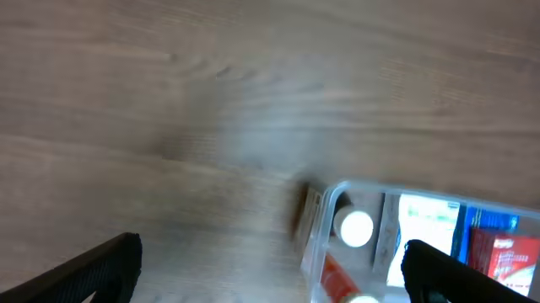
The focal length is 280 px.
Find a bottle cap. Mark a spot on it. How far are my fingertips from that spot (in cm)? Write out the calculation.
Where the fingertips would meet: pixel (268, 249), depth ≈ 9.5 cm
Bottle cap: pixel (355, 227), depth ≈ 23.4 cm
Ahead = object depth - fingertip depth = 23.4 - 9.5 = 13.9 cm
Right of the fingertips ≈ 7.3 cm
Down from the fingertips ≈ 3.1 cm
Straight-line distance = sqrt(ahead^2 + right^2 + down^2) = sqrt(13.9^2 + 7.3^2 + 3.1^2) = 16.0 cm
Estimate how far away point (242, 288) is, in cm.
33.7
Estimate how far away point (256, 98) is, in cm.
33.3
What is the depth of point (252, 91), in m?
0.332
